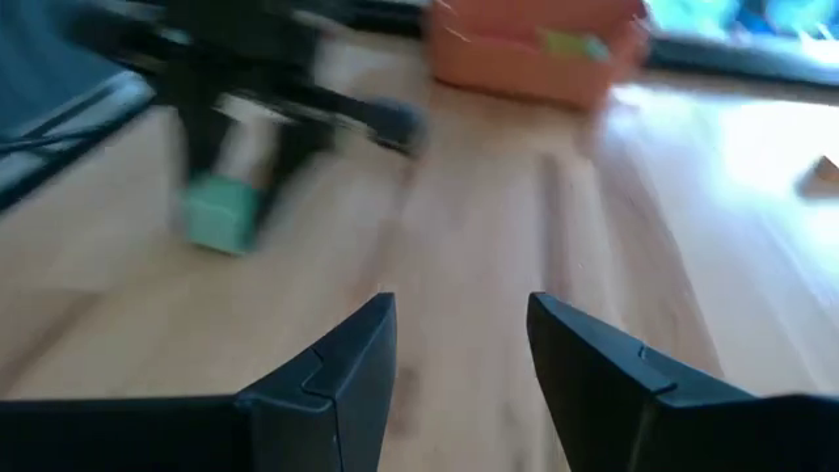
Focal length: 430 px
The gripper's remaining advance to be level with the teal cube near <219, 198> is 12cm.
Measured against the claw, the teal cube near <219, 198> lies left.
